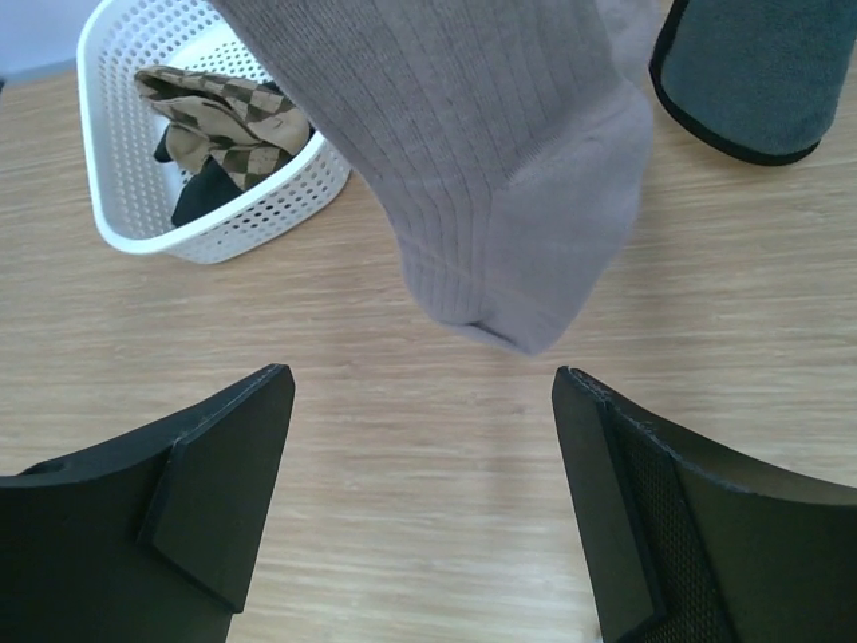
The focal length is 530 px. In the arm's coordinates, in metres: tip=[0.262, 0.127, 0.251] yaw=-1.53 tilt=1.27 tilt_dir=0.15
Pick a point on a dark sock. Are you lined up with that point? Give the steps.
Dark sock: pixel (747, 73)
Going straight down, the gripper lands at: (537, 468)
Error right in the image ≈ 0.147 m
Error up in the image ≈ 0.202 m
Image right, in the arm's axes = (cos(yaw), sin(yaw)) = (cos(-1.53), sin(-1.53)) = (0.041, -0.999)
Image up, in the arm's axes = (-sin(yaw), cos(yaw)) = (0.999, 0.041)
Move = error right × image right + error up × image up = 0.147 × (0.041, -0.999) + 0.202 × (0.999, 0.041) = (0.208, -0.139) m
New position = tip + move = (0.262, 0.127) + (0.208, -0.139) = (0.470, -0.012) m
Length of the move = √(0.208² + (-0.139)²) = 0.250 m
Lined up (within 0.02 m)? 0.250 ≥ 0.02, so no
